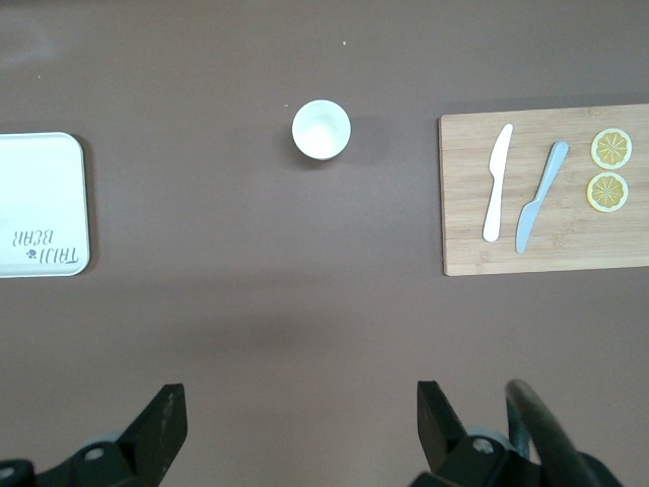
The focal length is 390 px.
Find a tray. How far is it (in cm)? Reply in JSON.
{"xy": [41, 194], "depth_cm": 60.5}
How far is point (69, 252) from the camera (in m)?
0.610
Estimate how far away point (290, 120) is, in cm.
59.5
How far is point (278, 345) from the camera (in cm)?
61.4
